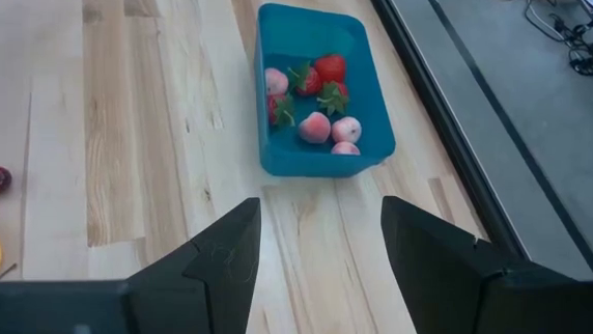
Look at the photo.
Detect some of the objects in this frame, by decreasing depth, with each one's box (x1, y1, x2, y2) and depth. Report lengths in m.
teal plastic bin: [255, 3, 395, 177]; 0.398 m
red strawberry: [315, 54, 346, 83]; 0.397 m
red strawberry: [289, 62, 322, 96]; 0.386 m
red strawberry: [317, 82, 349, 116]; 0.382 m
pink peach: [264, 67, 288, 95]; 0.369 m
pink peach: [332, 117, 362, 143]; 0.363 m
red strawberry: [267, 94, 295, 126]; 0.358 m
pink peach: [331, 141, 360, 156]; 0.355 m
pink peach: [299, 112, 331, 144]; 0.355 m

